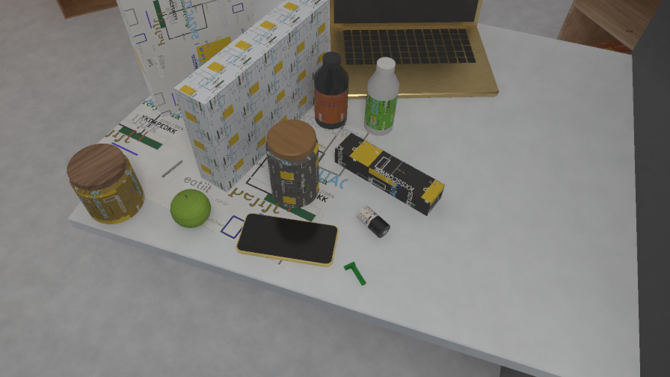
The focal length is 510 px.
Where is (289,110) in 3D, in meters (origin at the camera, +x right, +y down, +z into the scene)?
(-0.079, -0.137, 0.898)

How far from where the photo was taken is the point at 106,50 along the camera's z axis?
2.292m

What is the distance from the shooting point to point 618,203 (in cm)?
84.7

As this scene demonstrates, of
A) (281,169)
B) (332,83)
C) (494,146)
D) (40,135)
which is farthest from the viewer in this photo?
(40,135)

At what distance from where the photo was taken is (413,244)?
0.793 m

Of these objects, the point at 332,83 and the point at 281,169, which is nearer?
the point at 281,169

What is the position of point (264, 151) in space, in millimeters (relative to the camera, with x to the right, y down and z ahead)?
(-122, -64, 888)

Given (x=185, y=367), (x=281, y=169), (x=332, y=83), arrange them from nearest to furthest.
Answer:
(x=281, y=169), (x=332, y=83), (x=185, y=367)

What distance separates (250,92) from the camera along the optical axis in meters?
0.767

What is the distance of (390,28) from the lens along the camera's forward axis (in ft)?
3.612

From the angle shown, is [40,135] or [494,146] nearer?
[494,146]

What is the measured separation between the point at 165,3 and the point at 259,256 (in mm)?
415

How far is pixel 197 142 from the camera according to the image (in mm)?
777

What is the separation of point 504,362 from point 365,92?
534 millimetres

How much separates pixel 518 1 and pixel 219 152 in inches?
90.34

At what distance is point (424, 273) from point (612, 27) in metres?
1.172

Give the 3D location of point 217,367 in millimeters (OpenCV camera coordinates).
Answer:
(-336, 511, 1464)

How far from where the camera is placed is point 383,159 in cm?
84.6

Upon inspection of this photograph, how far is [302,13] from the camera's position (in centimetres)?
81.0

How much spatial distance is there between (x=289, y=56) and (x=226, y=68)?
126 mm

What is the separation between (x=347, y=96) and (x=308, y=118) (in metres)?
0.095

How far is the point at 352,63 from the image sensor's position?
102.7cm
